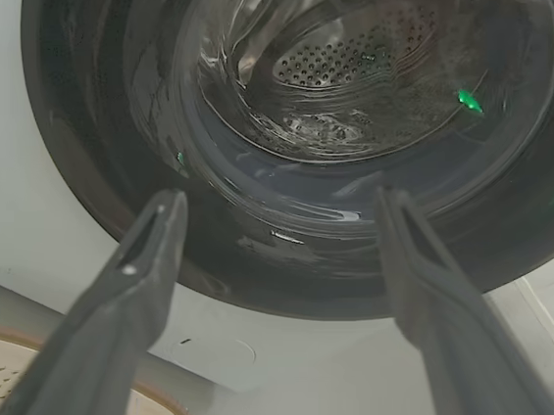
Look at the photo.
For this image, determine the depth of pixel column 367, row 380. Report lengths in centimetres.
about 109.2 cm
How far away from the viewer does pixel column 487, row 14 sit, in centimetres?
about 36.3 cm
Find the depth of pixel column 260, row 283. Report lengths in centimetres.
about 49.8 cm
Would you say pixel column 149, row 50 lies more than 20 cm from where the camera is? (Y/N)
Y
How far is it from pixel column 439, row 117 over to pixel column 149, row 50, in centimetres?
about 27.1 cm
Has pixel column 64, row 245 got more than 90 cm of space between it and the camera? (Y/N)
N
